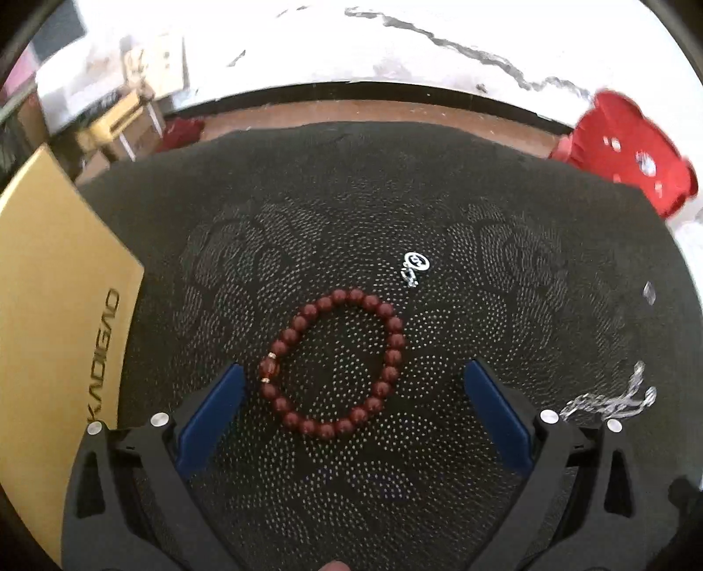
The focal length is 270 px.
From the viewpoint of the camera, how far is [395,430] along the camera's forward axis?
10.2 centimetres

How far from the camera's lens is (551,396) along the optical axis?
0.10 metres

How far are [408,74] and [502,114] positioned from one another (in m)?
0.57

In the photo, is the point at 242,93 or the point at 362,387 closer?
the point at 362,387

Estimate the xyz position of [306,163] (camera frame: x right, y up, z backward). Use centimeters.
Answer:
(-3.4, 8.9, -18.1)

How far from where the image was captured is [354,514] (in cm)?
8.4

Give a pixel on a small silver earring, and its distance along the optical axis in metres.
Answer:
(415, 266), 0.139 metres

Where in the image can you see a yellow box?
[53,316]

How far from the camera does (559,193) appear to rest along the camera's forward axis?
0.583 feet

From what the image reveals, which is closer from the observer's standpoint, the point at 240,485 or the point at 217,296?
the point at 240,485

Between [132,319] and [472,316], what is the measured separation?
19.5cm

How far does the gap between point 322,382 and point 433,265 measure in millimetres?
82

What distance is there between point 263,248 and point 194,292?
0.05 m

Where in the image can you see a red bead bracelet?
[336,367]

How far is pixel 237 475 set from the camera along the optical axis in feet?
0.30

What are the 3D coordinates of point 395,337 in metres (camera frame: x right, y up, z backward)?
(0.019, -0.023, -0.116)

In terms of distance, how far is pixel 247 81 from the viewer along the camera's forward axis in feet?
3.23

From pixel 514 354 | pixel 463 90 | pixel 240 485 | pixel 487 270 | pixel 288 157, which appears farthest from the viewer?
pixel 463 90

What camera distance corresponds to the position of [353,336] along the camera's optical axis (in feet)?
0.40

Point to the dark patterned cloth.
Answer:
[352, 211]

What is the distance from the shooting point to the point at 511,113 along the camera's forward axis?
1071 millimetres
